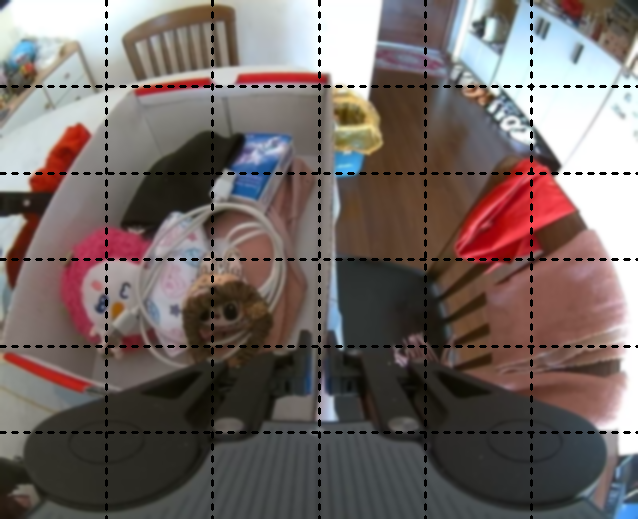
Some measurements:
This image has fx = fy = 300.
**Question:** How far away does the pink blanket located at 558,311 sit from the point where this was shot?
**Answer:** 26.7 centimetres

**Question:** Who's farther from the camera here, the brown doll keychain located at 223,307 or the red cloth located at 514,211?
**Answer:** the red cloth

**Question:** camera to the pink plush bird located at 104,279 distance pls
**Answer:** 16.8 centimetres

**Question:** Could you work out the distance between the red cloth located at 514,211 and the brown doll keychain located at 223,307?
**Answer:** 37.8 centimetres

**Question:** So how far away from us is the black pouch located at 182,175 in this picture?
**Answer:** 22.4 centimetres

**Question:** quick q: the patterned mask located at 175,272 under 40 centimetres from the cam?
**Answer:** yes

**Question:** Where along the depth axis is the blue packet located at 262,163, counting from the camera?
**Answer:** 23.2 centimetres

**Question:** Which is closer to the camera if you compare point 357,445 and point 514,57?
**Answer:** point 357,445

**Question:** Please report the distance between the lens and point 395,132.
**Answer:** 147.5 centimetres

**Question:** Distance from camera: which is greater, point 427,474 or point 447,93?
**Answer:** point 447,93

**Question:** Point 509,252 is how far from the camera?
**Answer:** 37.5 centimetres

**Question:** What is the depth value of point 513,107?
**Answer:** 157.4 centimetres

